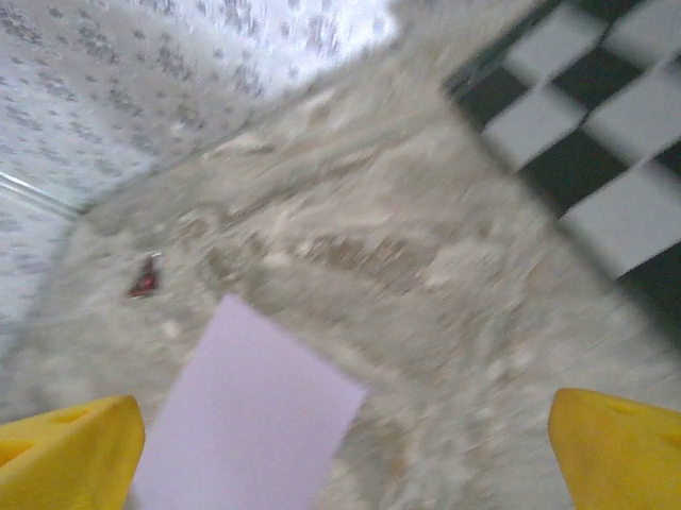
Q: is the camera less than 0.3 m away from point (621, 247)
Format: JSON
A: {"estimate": true}
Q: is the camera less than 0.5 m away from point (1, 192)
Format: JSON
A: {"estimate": false}
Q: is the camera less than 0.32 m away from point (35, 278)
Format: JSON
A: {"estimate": false}
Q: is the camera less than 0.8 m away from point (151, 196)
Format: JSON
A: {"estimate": true}
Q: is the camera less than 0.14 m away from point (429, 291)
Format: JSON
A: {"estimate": false}
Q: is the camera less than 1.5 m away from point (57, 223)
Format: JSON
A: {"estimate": true}
